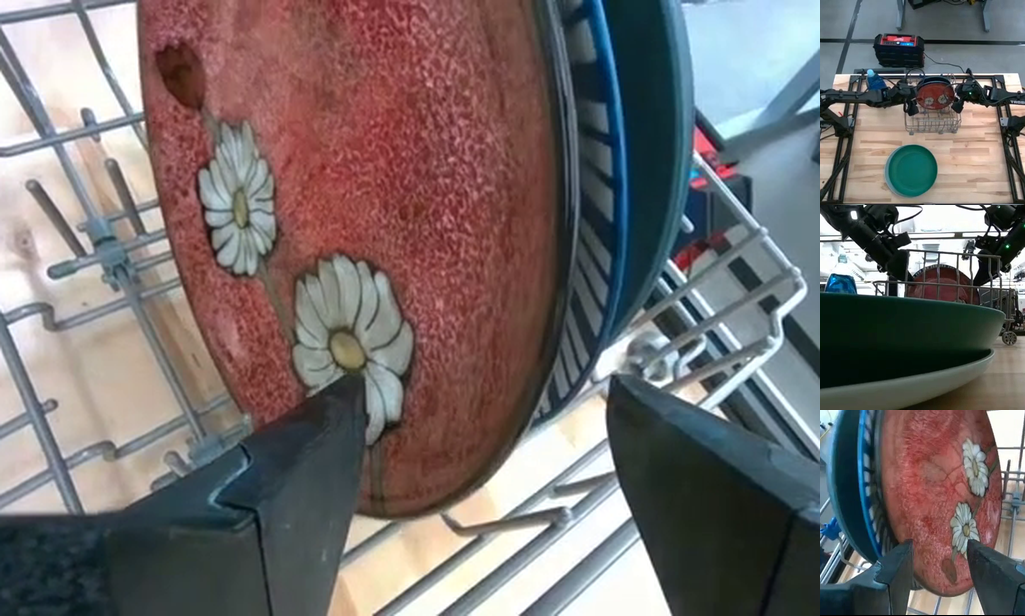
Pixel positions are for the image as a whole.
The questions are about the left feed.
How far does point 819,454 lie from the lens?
272mm

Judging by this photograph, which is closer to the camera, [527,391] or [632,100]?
[632,100]

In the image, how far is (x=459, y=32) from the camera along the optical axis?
0.384 feet

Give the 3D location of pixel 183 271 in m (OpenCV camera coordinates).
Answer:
(-0.098, -0.016, 0.250)

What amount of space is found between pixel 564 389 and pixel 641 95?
0.06m

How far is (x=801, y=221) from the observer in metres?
1.59

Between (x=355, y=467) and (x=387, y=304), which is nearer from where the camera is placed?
(x=355, y=467)

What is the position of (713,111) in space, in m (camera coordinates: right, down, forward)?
(1.001, -0.646, 1.750)

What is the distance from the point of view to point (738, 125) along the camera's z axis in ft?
5.56

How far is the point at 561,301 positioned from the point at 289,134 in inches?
4.43

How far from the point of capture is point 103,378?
24.9 cm

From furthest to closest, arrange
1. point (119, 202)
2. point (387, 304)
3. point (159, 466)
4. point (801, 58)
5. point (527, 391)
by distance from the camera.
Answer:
point (801, 58) > point (119, 202) > point (159, 466) > point (387, 304) > point (527, 391)

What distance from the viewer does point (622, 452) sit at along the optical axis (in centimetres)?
9.6

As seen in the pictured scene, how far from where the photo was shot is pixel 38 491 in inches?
8.82

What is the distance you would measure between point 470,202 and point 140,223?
0.659 feet

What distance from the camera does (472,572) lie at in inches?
9.09

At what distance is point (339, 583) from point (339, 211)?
0.15 meters
